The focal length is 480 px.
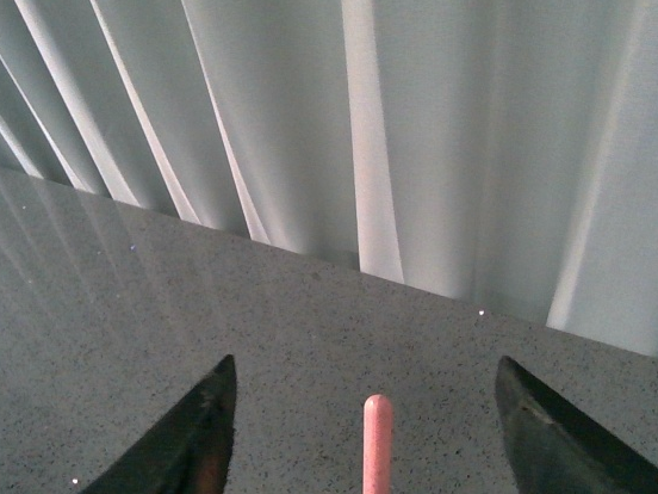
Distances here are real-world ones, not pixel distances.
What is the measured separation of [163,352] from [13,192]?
61.3 cm

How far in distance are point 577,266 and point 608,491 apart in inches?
13.41

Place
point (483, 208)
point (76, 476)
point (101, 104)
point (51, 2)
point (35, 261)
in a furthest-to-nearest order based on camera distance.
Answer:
point (35, 261) → point (101, 104) → point (51, 2) → point (483, 208) → point (76, 476)

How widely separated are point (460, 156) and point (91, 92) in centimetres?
46.5

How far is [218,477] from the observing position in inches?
3.38

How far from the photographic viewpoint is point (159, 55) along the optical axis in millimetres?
489

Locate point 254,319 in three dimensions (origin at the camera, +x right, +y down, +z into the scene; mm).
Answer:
(-77, 75, 488)

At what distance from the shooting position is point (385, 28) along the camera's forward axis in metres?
0.33

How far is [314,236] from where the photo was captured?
548mm

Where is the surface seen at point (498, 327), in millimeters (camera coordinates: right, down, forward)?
(154, 73, 431)

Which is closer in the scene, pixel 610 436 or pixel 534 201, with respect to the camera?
pixel 610 436

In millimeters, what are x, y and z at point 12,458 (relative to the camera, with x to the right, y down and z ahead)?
(-271, 181, 391)

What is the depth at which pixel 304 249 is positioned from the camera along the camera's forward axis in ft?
1.85

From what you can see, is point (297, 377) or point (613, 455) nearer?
point (613, 455)

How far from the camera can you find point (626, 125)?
0.29 metres

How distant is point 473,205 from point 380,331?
0.14 m

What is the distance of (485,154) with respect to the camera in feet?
1.38

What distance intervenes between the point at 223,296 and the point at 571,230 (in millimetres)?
348

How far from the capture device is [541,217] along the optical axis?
1.354 feet

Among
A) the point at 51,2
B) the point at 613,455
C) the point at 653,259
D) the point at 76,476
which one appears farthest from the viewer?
the point at 51,2

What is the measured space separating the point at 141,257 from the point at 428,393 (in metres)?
0.41

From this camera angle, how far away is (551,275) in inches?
16.45
